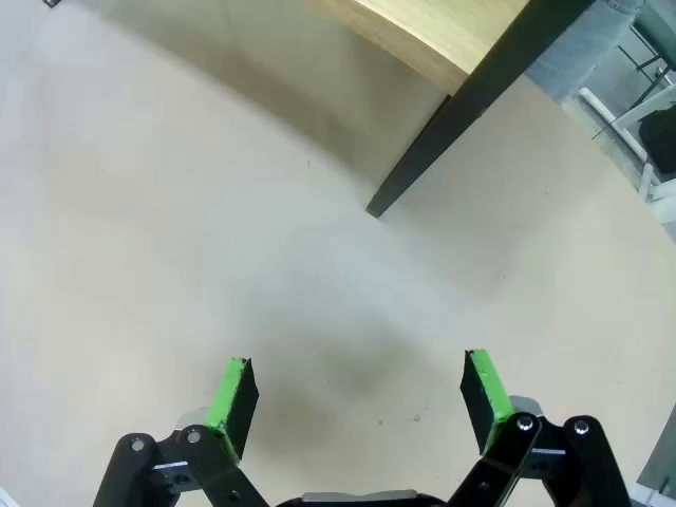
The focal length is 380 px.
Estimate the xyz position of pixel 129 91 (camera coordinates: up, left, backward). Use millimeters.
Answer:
(132, 167, -247)

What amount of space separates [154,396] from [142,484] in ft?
0.57

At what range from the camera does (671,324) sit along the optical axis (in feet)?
0.95

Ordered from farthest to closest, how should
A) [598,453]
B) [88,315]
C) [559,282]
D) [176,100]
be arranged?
[559,282]
[176,100]
[88,315]
[598,453]

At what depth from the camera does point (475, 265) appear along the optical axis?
0.873ft

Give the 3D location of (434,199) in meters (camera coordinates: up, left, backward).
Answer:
(0.044, -0.066, -0.268)

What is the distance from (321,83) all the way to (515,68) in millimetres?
204

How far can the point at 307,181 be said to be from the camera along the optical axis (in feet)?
0.84

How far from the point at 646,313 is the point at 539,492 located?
0.646ft

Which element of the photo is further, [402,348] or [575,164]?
[575,164]

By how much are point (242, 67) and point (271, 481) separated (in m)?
0.30

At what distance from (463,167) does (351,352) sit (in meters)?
0.16

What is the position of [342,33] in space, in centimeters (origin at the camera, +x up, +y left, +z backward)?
(18.5, 0.0, -27.5)

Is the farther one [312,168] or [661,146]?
[661,146]

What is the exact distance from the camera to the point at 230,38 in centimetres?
26.2

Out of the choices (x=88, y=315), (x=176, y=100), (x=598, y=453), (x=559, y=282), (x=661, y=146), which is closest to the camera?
(x=598, y=453)

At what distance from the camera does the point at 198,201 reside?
0.805 ft

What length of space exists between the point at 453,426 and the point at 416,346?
6.7 cm

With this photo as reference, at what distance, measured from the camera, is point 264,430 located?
23.3cm

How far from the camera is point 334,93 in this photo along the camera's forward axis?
268mm

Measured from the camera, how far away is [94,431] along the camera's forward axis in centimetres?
21.4

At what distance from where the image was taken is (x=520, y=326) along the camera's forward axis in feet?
0.87

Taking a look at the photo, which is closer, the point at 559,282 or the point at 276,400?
the point at 276,400
